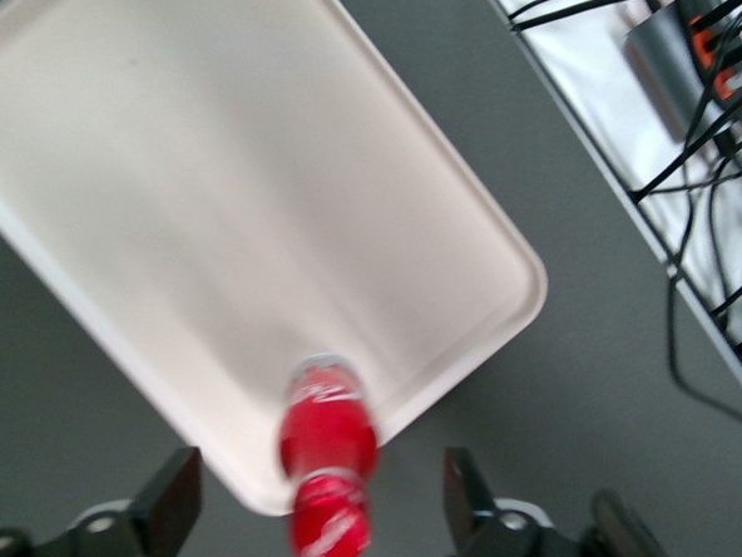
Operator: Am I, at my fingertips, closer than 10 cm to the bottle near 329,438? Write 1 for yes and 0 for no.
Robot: 1
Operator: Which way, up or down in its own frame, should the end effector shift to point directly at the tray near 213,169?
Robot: up
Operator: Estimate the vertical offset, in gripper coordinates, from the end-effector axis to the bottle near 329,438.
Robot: down: 0.9 in
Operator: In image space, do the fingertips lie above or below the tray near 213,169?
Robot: below
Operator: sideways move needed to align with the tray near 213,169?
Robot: left: 3.2 in
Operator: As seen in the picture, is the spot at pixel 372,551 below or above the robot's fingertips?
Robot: below
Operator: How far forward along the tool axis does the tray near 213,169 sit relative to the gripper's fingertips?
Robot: 7.2 in
